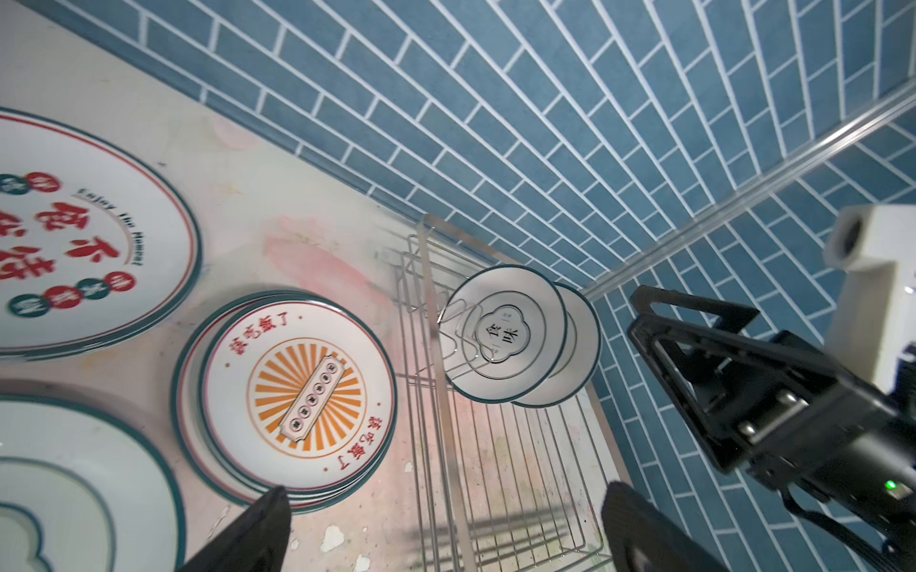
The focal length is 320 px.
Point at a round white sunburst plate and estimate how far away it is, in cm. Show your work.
Position in the image: (297, 374)
Endpoints: (297, 296), (297, 491)
Apparent size = 491 - 296 = 195 px
Physical size ≈ 17.4 cm
Depth = focal length * physical size / apparent size = 320 * 17.4 / 195 = 28.6 cm
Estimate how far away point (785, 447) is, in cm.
12.6
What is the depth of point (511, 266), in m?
0.45
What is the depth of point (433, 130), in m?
0.50
